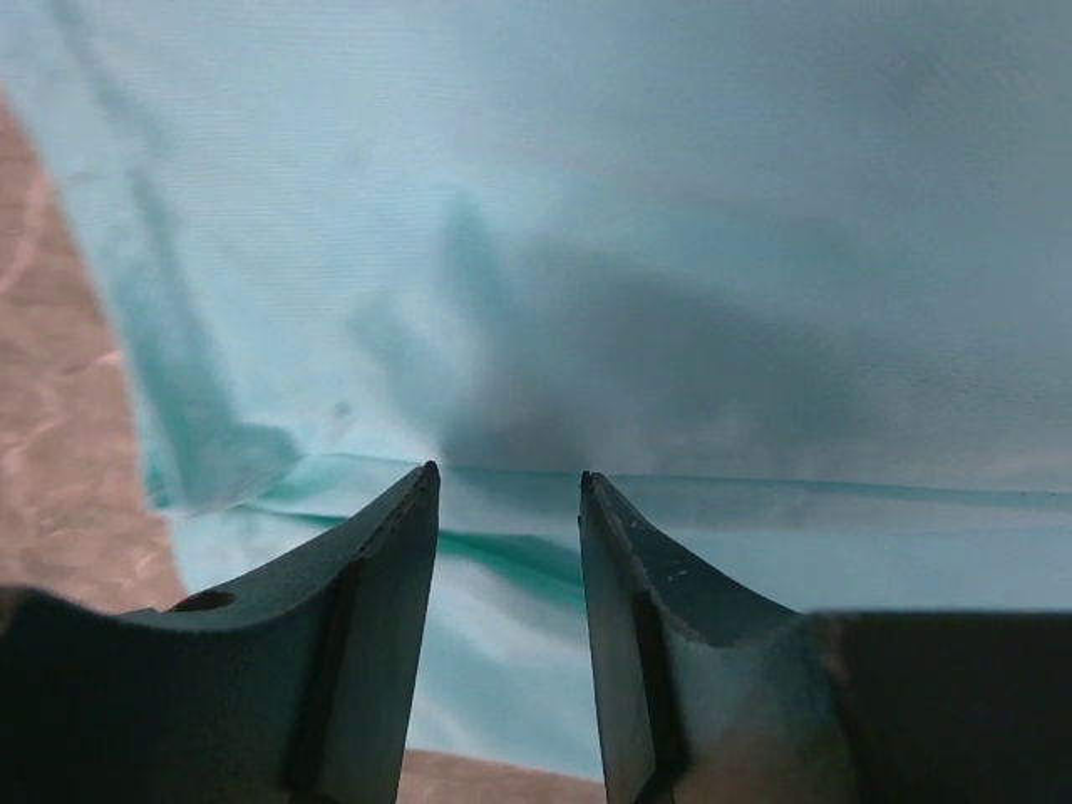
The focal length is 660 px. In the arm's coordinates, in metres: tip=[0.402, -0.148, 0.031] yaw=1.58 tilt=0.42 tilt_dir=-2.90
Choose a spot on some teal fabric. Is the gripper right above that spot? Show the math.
Teal fabric: pixel (724, 255)
Spot straight below the gripper: (516, 451)
Error right in the picture: about 0.043 m
Error up in the picture: about 0.051 m
Picture right, in the arm's axes = (cos(yaw), sin(yaw)) = (cos(1.58), sin(1.58)) = (-0.009, 1.000)
Picture up, in the arm's axes = (-sin(yaw), cos(yaw)) = (-1.000, -0.009)
Move = error right * picture right + error up * picture up = 0.043 * (-0.009, 1.000) + 0.051 * (-1.000, -0.009) = (-0.051, 0.043) m
Goal = tip + move = (0.402, -0.148) + (-0.051, 0.043) = (0.351, -0.105) m
Distance to move = sqrt((-0.051)^2 + 0.043^2) = 0.067 m
Lined up (within 0.02 m)? 0.067 >= 0.02, so no
